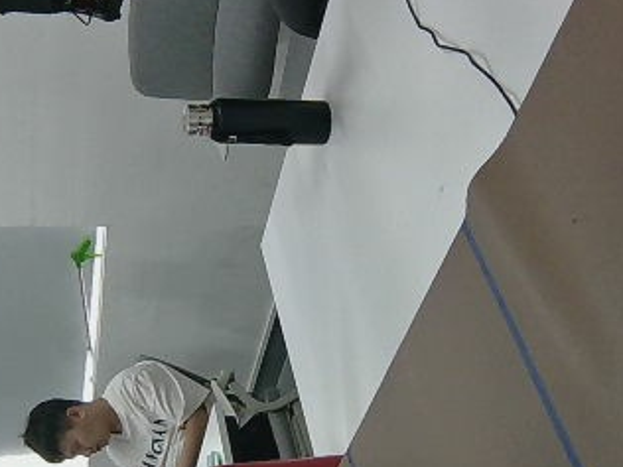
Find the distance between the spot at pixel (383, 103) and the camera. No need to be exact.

Approx. 125cm

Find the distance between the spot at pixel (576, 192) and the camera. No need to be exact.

Approx. 66cm

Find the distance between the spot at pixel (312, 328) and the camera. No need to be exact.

Approx. 153cm

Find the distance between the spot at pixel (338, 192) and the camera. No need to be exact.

Approx. 141cm

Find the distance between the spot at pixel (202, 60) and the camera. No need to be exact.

Approx. 269cm

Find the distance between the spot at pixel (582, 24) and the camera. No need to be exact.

Approx. 66cm

